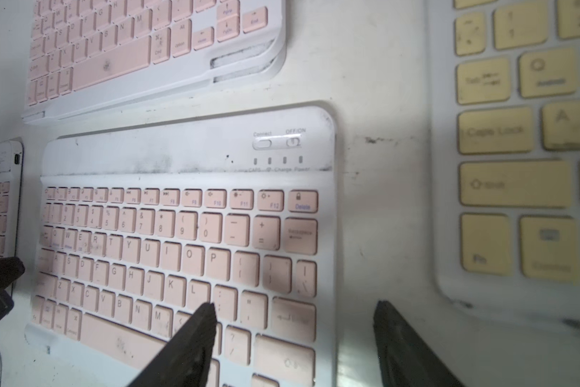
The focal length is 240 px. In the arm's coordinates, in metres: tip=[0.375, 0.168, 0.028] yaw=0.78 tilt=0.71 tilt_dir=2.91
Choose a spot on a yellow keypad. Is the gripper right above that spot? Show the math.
Yellow keypad: at (573, 120)
Going straight down, the gripper lands at: (311, 301)
Error right in the picture ≈ 0.092 m
Error up in the picture ≈ 0.066 m
Picture right, in the arm's axes = (cos(yaw), sin(yaw)) = (cos(0.78), sin(0.78)) = (0.711, 0.703)
Picture up, in the arm's axes = (-sin(yaw), cos(yaw)) = (-0.703, 0.711)
Move = error right × picture right + error up × picture up = 0.092 × (0.711, 0.703) + 0.066 × (-0.703, 0.711) = (0.019, 0.112) m
Target = tip + move = (0.375, 0.168) + (0.019, 0.112) = (0.394, 0.280) m
Length of the move = √(0.019² + 0.112²) = 0.114 m
Lined up (within 0.02 m)? 0.114 ≥ 0.02, so no
